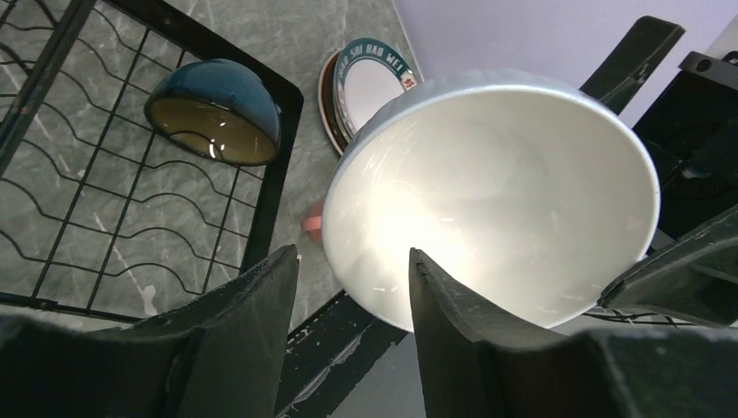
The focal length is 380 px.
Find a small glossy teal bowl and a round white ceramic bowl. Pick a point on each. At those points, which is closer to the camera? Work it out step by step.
Small glossy teal bowl: pixel (211, 109), depth ≈ 31.2 cm
Round white ceramic bowl: pixel (495, 174), depth ≈ 14.7 cm
Compare the depths: 14.7 < 31.2
Answer: round white ceramic bowl
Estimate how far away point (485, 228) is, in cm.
16.2
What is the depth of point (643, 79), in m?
0.19
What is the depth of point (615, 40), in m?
0.57
